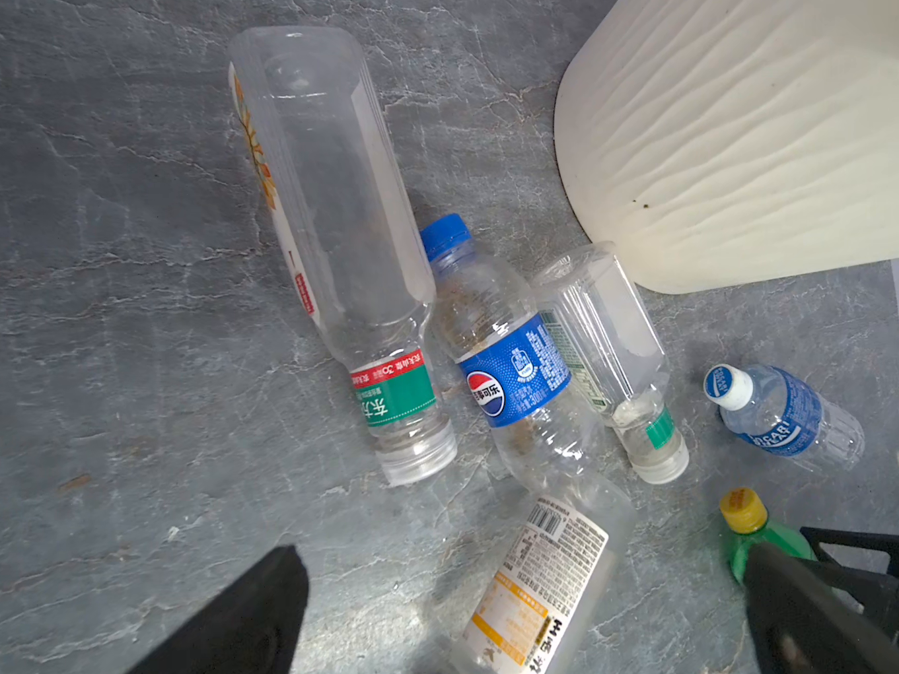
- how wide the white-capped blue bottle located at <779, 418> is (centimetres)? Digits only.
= 6.1
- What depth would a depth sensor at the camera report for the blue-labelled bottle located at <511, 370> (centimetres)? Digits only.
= 24.1
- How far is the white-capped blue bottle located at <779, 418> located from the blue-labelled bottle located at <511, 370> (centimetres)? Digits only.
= 23.6
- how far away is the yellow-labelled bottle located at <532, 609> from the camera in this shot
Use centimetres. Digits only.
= 23.4
